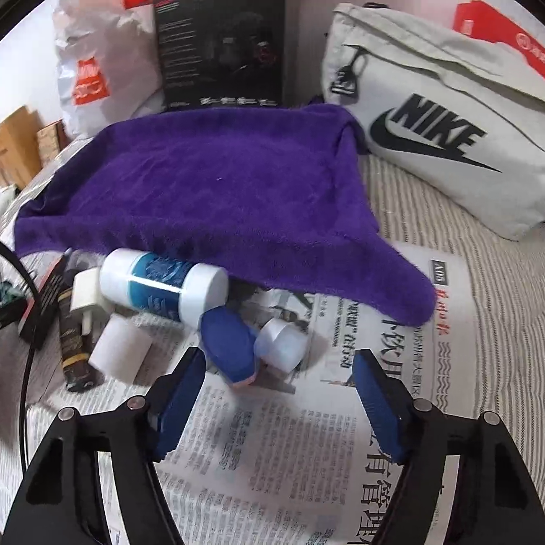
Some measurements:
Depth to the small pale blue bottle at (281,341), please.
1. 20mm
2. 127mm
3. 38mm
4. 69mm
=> 2.
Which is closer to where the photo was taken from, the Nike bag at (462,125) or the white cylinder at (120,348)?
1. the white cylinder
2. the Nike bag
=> 1.
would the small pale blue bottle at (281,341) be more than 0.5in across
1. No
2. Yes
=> 2.
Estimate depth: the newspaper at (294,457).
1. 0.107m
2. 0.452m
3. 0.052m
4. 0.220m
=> 1.
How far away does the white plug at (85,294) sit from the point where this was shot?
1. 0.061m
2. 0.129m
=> 2.
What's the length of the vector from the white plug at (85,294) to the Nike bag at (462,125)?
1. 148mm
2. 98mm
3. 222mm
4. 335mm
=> 4.
